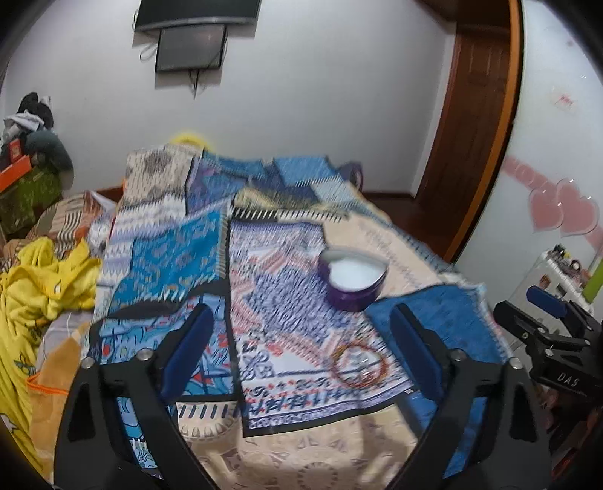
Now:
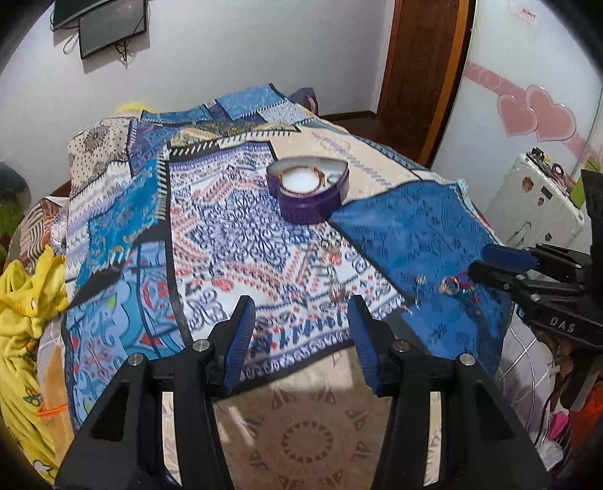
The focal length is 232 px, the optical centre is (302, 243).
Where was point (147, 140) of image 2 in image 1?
[207, 184]
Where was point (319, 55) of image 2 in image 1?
[371, 131]
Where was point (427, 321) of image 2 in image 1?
[426, 403]
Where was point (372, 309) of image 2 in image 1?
[385, 389]
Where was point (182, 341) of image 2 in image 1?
[232, 386]
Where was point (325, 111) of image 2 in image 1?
[368, 186]
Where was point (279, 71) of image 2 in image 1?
[332, 141]
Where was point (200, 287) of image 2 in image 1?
[255, 348]
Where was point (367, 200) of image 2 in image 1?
[397, 299]
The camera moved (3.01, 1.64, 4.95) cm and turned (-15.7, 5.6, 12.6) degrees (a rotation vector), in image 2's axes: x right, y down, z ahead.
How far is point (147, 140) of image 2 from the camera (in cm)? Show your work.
In image 1: (207, 184)
Lens distortion: too large to triangulate
Estimated depth: about 42.8 cm
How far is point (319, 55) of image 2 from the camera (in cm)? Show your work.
In image 1: (371, 131)
Lens distortion: too large to triangulate
Estimated depth: about 131.5 cm
